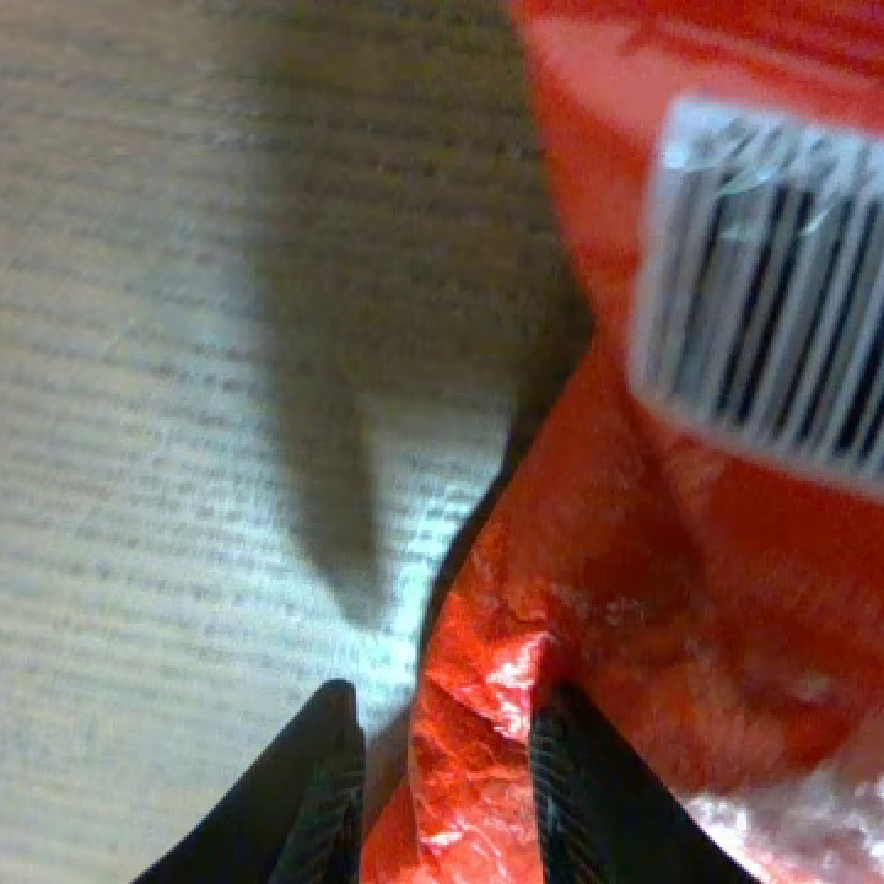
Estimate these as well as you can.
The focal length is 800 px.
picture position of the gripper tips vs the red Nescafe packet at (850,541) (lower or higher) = lower
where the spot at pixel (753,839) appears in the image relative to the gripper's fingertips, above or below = below
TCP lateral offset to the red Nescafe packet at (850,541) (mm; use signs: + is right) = 47
